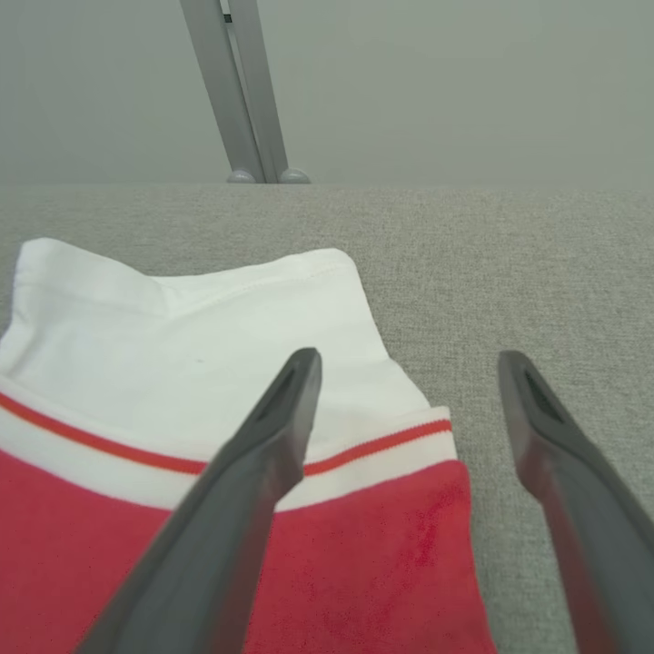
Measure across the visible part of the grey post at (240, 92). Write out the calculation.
True span ≈ 7.8 cm
Edges: (209, 100), (272, 84)
Span in the image = √((272 − 209)² + (100 − 84)²) = 65 px
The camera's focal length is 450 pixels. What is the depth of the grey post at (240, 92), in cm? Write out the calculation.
Depth = focal length × true span ÷ span in the image = 450 × 7.8 ÷ 65 = 54.0 cm
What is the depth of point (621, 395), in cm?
15.5
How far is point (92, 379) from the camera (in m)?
0.15
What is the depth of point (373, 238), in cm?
23.0
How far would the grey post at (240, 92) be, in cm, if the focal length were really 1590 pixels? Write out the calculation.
Depth = focal length × true span ÷ span in the image = 1590 × 7.8 ÷ 65 = 190.8 cm
